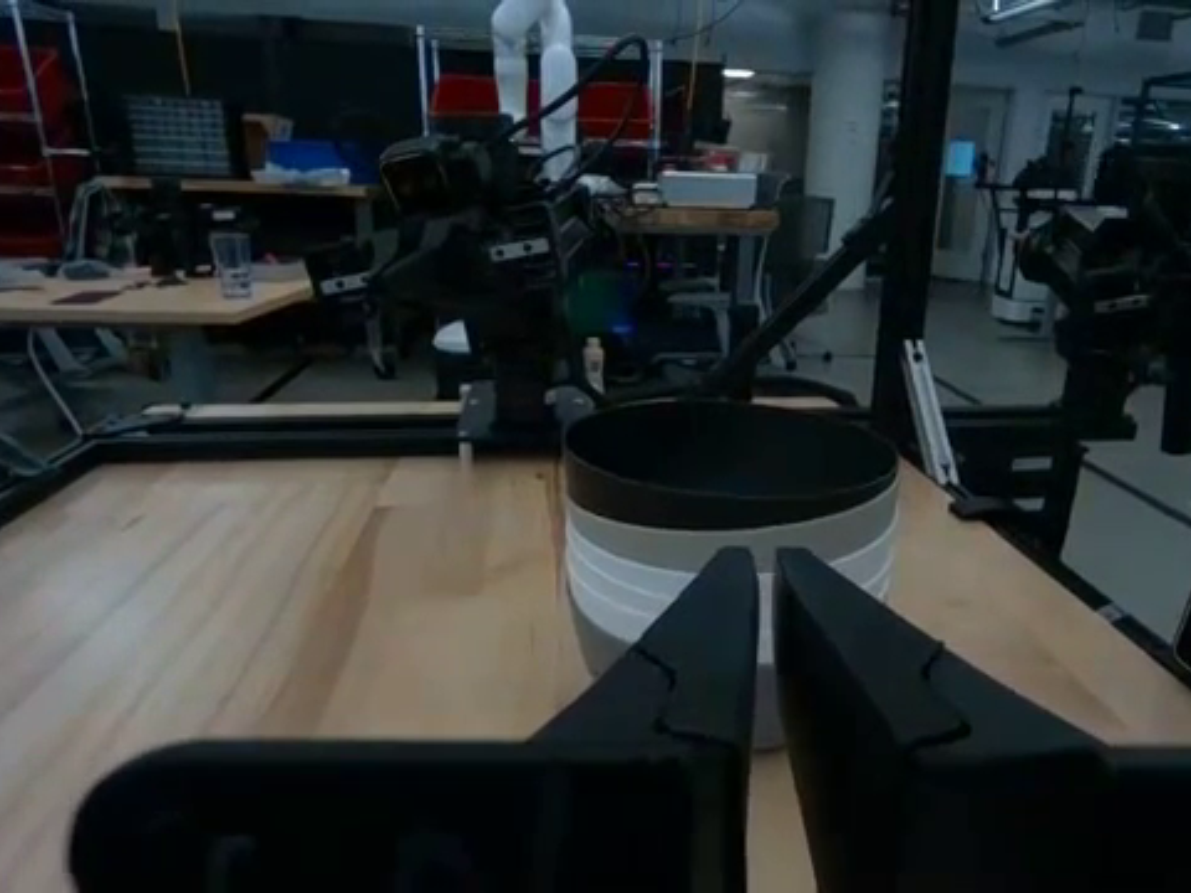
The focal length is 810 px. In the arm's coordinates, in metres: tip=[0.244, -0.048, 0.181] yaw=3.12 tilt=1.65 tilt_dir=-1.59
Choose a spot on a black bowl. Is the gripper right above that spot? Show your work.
Black bowl: at (678, 462)
Where the gripper would land: below the picture
Gap right in the picture ≈ -0.021 m
Gap up in the picture ≈ 0.321 m
Picture right, in the arm's axes = (cos(yaw), sin(yaw)) = (cos(3.12), sin(3.12)) = (-1.000, 0.022)
Picture up, in the arm's axes = (-sin(yaw), cos(yaw)) = (-0.022, -1.000)
Move = gap right * picture right + gap up * picture up = -0.021 * (-1.000, 0.022) + 0.321 * (-0.022, -1.000) = (0.014, -0.321) m
New position = tip + move = (0.244, -0.048) + (0.014, -0.321) = (0.258, -0.369) m
Distance to move = sqrt(0.014^2 + (-0.321)^2) = 0.321 m
Lined up (within 0.02 m)? 0.321 >= 0.02, so no
